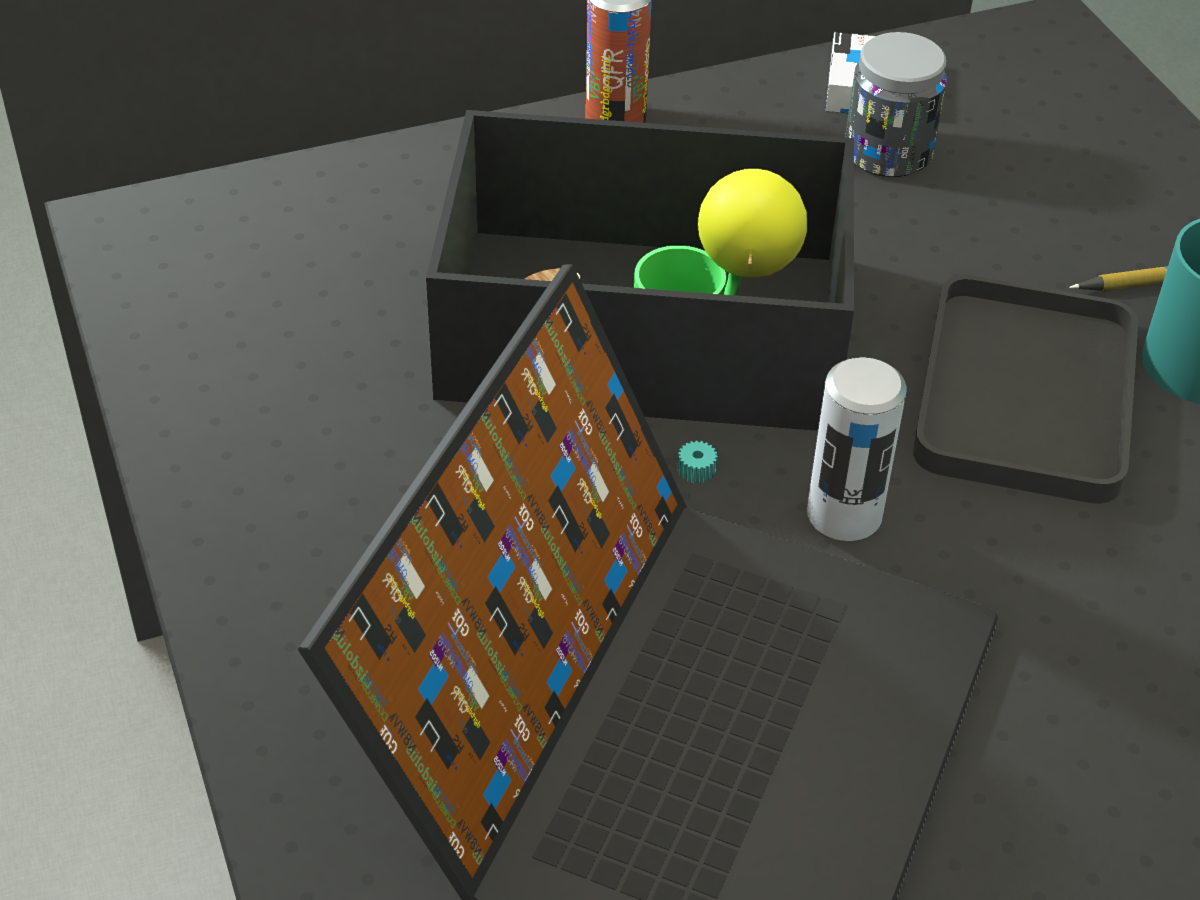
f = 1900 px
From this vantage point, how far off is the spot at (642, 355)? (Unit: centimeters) Approx. 137 centimetres.
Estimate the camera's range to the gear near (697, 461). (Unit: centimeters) Approx. 136 centimetres.
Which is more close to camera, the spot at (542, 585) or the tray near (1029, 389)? The spot at (542, 585).
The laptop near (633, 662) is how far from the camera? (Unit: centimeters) Approx. 124 centimetres.
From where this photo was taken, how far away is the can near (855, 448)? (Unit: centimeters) Approx. 126 centimetres.
